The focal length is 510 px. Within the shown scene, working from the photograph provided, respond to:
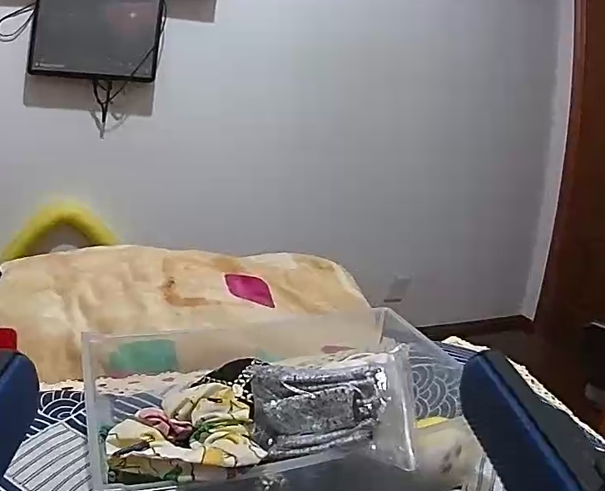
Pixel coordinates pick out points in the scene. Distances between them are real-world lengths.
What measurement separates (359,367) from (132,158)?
141.2 centimetres

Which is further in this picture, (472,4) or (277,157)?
(472,4)

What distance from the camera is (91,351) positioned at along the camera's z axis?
33.4 centimetres

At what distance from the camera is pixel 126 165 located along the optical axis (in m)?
1.535

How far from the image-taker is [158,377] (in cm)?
37.2

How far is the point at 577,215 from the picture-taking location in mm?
2178

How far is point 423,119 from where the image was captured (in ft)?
6.352

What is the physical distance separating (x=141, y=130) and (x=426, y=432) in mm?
1449

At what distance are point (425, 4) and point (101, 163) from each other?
1.355m

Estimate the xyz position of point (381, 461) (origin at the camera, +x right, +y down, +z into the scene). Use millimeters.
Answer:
(45, 119, 263)

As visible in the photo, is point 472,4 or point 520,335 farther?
point 520,335

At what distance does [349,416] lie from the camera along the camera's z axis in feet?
0.878

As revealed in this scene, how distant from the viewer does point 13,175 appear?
54.75 inches

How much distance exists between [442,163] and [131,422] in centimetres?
193.7

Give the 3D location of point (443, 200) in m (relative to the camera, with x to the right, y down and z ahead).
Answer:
(0.593, -0.183, 2.080)

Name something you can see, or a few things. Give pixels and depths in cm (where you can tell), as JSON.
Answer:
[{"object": "beige blanket", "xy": [166, 296], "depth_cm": 80.3}, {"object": "clear bag", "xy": [318, 404]}, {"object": "floral scrunchie", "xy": [185, 429], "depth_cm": 26.1}]

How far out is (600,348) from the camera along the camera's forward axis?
0.137m

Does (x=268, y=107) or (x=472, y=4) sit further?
(x=472, y=4)
